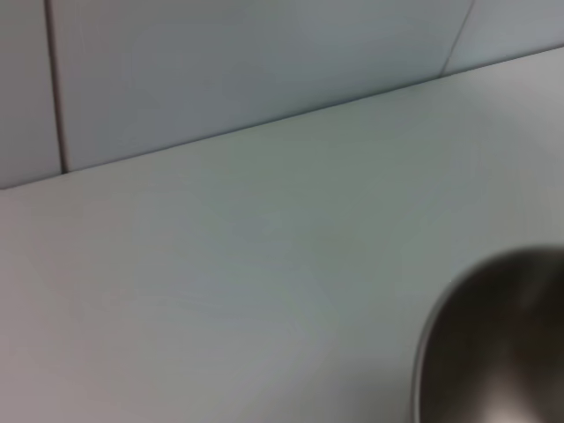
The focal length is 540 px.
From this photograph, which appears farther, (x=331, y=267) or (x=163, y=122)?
(x=163, y=122)

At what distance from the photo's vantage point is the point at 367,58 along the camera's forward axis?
1.569 ft

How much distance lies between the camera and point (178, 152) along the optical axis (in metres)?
0.40

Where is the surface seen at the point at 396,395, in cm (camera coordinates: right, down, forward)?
(6.4, 9.7, 29.0)

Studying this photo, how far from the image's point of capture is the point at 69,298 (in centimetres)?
29.5

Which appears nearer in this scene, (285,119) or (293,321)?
(293,321)

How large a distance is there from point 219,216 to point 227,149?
0.243 ft

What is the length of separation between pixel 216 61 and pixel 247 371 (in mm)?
213

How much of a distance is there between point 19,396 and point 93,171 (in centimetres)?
16.3

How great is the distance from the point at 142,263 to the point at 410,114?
0.989 ft

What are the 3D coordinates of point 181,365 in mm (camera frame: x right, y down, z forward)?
(-49, 79, 279)

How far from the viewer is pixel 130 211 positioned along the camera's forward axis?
1.148 ft

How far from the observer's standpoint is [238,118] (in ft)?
1.41

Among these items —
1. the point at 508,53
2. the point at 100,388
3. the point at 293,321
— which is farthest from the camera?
the point at 508,53

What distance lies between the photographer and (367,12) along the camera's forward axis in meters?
0.44

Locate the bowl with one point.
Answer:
(493, 345)

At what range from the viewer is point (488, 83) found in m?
0.58

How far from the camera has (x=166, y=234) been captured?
34.1 centimetres
